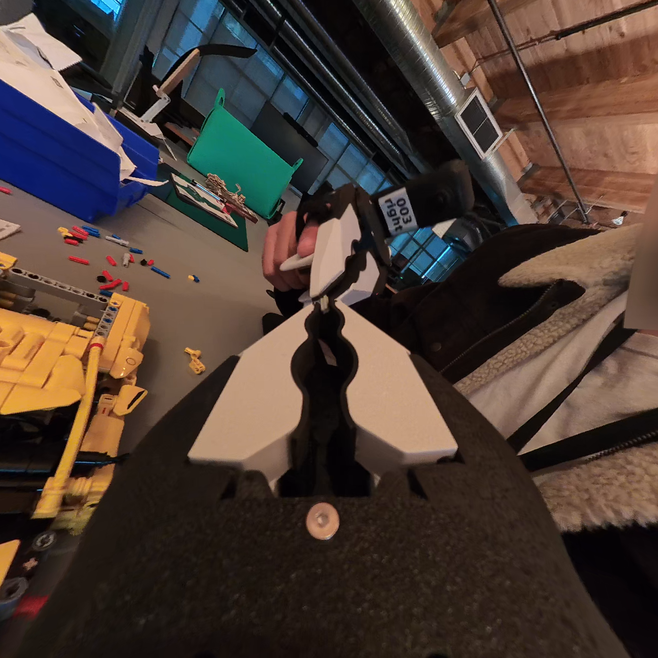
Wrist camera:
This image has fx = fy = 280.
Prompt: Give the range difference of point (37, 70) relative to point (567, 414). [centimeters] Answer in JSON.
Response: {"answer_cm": 11.0}

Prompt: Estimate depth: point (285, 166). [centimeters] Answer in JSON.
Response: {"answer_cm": 122.2}

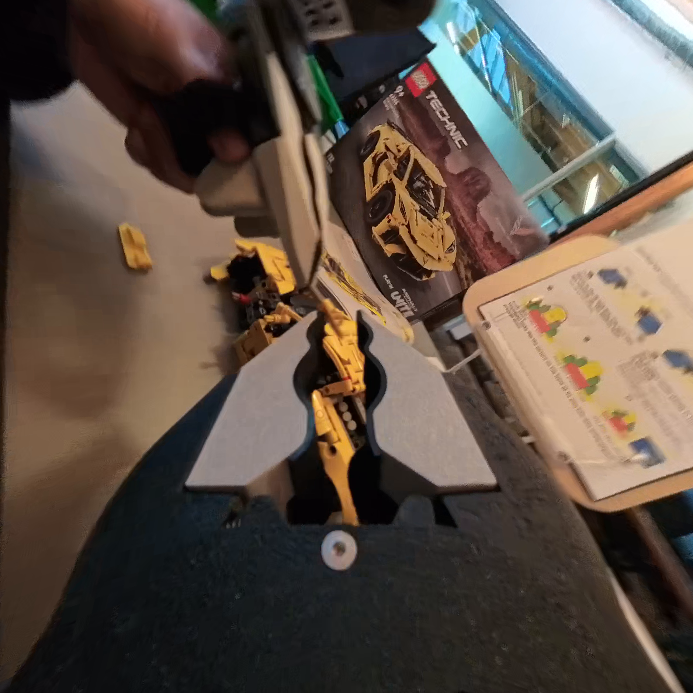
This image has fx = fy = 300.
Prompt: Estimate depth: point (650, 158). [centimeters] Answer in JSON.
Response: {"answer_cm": 282.0}

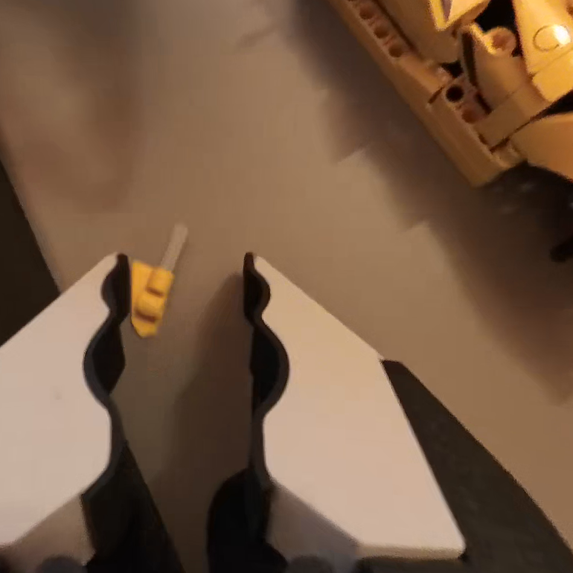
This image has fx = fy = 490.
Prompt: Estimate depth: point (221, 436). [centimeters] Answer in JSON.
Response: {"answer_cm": 15.2}

